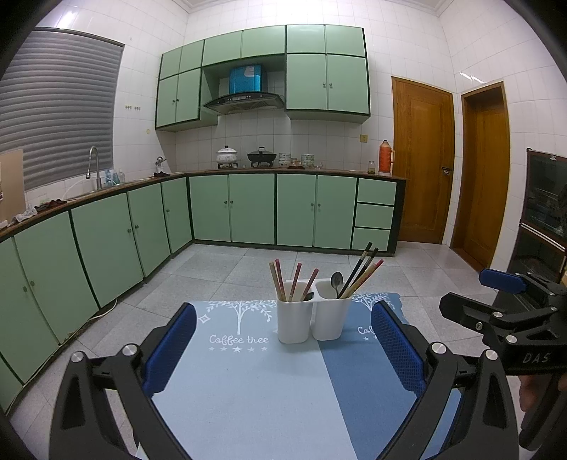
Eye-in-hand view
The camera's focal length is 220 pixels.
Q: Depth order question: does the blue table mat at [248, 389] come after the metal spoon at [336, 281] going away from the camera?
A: No
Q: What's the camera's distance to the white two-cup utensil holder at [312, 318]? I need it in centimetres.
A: It's roughly 43.0cm from the lens.
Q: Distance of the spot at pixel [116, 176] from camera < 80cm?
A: No
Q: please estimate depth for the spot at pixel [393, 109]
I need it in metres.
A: That's 1.898m.
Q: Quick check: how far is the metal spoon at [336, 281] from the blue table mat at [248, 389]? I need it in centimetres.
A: roughly 28.0cm
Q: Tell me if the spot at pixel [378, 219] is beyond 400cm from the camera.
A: No
